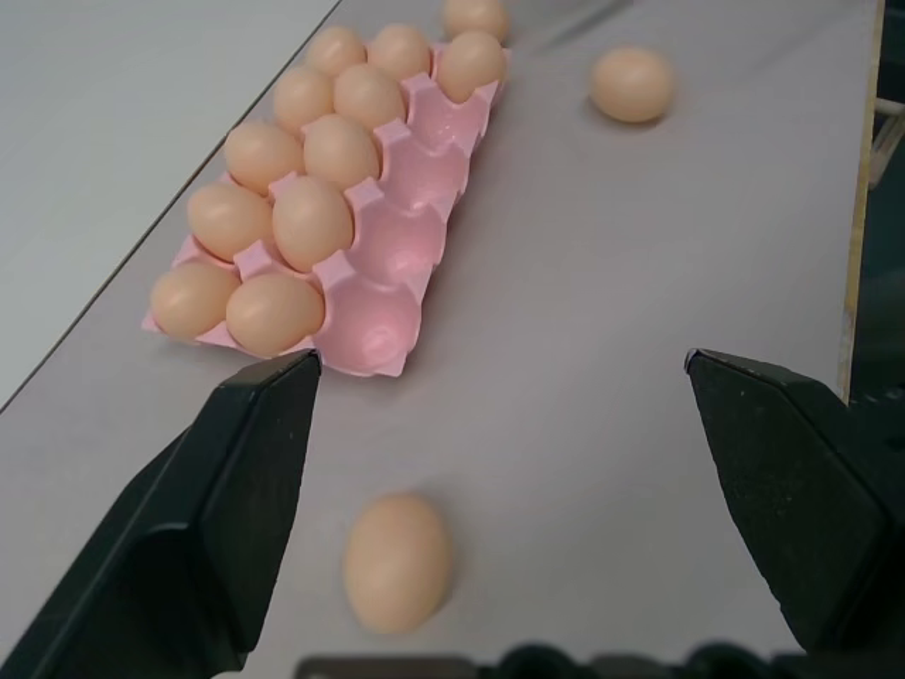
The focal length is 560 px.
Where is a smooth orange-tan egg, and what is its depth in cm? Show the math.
Pixel: (190, 296)
Edges: (174, 337), (206, 263)
Size in the image = √((206 - 174)² + (337 - 263)²) = 81 px
Real size ≈ 3.8 cm
Distance from the camera = focal length × real size / size in the image = 560 × 3.8 / 81 = 26.3 cm
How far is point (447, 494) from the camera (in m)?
0.23
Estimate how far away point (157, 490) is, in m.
0.06
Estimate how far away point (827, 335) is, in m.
0.24
